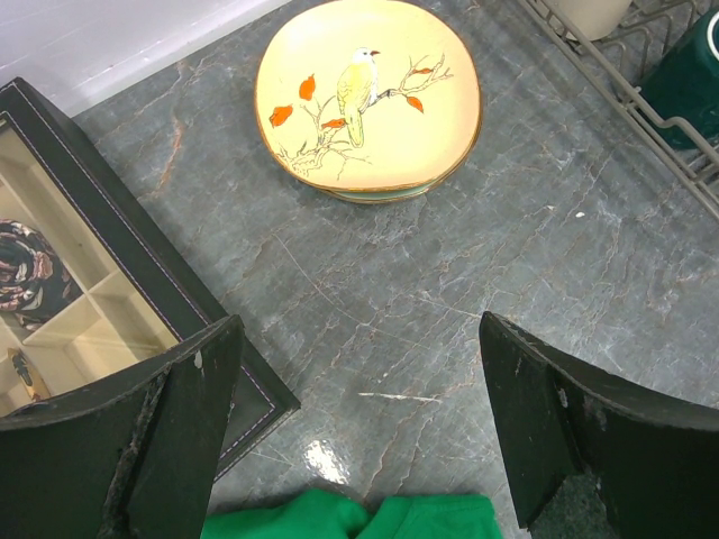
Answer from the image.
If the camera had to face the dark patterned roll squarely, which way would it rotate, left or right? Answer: left
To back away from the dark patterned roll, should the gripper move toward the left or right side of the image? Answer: right
